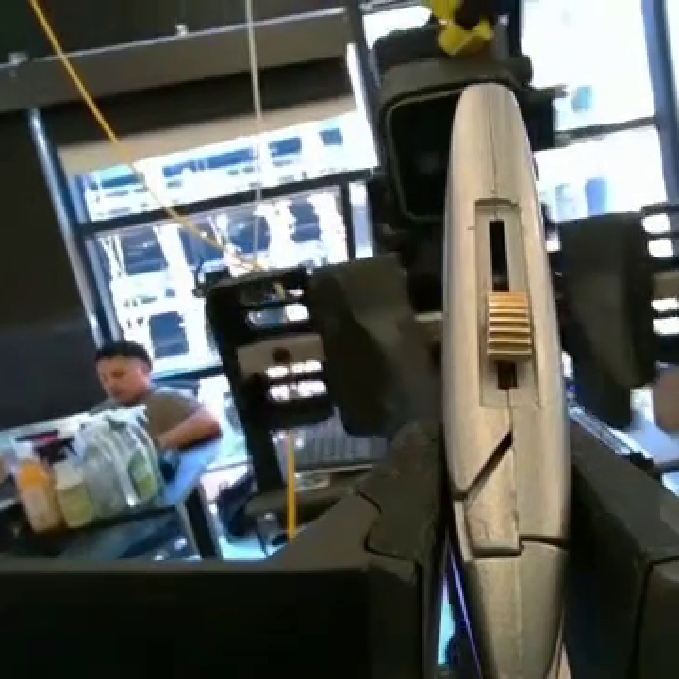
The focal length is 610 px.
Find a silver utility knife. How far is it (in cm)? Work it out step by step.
Location: (504, 387)
Edges: (443, 386), (562, 378)
Span in pixels = √((562 − 443)² + (386 − 378)²) = 119 px
Physical span ≈ 1.8 cm
Distance = focal length × physical span ÷ span in pixels = 610 × 1.8 ÷ 119 = 9.2 cm
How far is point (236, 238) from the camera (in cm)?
301.6
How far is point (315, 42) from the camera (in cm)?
285.5
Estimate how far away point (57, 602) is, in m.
0.035
